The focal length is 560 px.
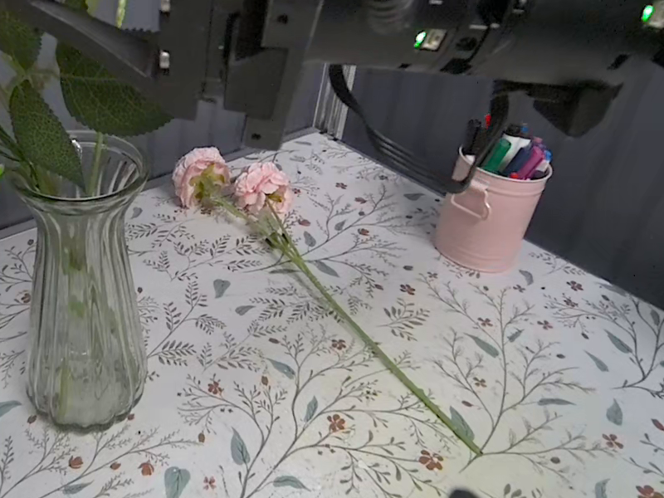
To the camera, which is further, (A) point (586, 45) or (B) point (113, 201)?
(B) point (113, 201)

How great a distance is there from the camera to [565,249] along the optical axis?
0.87 m

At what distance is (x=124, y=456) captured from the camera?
42.5cm

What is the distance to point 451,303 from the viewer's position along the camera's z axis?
675 millimetres

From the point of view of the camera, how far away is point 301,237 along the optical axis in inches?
27.99

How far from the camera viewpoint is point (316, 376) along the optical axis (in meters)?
0.54

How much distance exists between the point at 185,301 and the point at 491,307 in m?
0.33

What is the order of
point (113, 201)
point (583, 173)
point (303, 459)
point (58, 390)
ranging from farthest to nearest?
point (583, 173)
point (303, 459)
point (58, 390)
point (113, 201)

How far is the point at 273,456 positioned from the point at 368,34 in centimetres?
36.9

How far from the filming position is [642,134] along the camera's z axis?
76.7 cm

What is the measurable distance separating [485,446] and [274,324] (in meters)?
0.20

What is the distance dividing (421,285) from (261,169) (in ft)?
0.74

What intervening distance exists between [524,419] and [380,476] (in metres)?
0.15

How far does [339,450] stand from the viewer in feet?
1.60

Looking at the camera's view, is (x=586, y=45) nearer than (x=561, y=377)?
Yes

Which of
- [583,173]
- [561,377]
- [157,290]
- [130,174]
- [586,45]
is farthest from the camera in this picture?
[583,173]

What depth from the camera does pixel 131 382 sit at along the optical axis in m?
0.43

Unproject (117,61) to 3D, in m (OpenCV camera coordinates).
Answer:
(-0.067, -0.056, 0.163)

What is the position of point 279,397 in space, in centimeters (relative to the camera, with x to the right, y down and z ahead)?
(-5.1, 12.2, 51.2)

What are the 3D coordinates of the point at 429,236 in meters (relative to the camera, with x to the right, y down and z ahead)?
(0.110, -0.017, 0.771)

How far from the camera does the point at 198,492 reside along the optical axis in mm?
423

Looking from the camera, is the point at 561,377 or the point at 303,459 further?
the point at 561,377

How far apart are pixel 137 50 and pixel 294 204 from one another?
602mm
